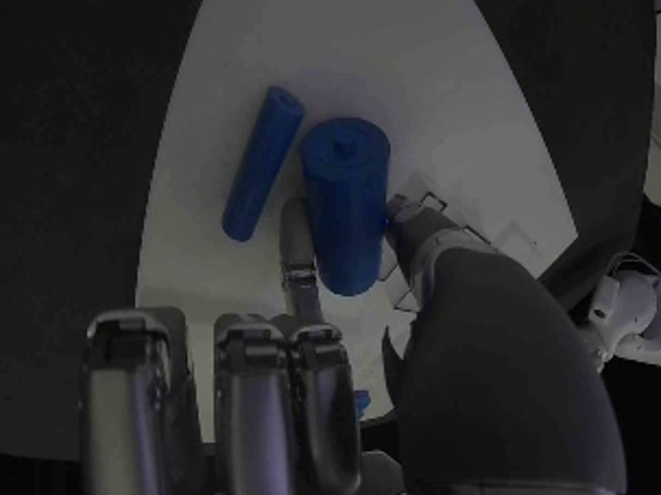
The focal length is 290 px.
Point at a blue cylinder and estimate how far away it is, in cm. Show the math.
Pixel: (278, 123)
Edges: (233, 236), (289, 94)
Apparent size = √((289 − 233)² + (236 − 94)²) = 153 px
True size ≈ 4.9 cm
Distance = focal length × true size / apparent size = 290 × 4.9 / 153 = 9.3 cm
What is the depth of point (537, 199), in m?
0.20
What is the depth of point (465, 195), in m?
0.17
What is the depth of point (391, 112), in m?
0.12
